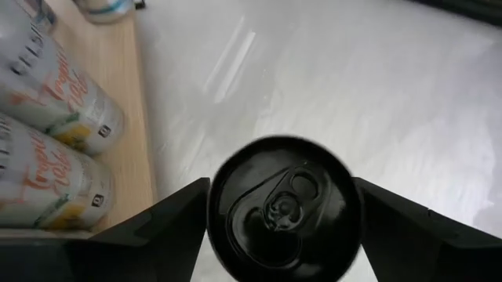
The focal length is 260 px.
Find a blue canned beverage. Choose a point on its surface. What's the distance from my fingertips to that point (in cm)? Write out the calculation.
Where the fingertips would meet: pixel (276, 187), depth ≈ 11.0 cm
Blue canned beverage: pixel (102, 11), depth ≈ 24.7 cm
Forward = object depth - fingertip depth = 24.7 - 11.0 = 13.7 cm
Right of the fingertips ≈ -15.9 cm
Down from the fingertips ≈ -14.9 cm
Straight-line distance = √(forward² + right² + down²) = √(13.7² + (-15.9)² + (-14.9)²) = 25.7 cm
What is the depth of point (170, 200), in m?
0.082
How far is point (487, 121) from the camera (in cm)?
26.9
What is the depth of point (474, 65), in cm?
29.5
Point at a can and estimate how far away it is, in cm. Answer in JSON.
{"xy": [52, 98], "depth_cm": 14.0}
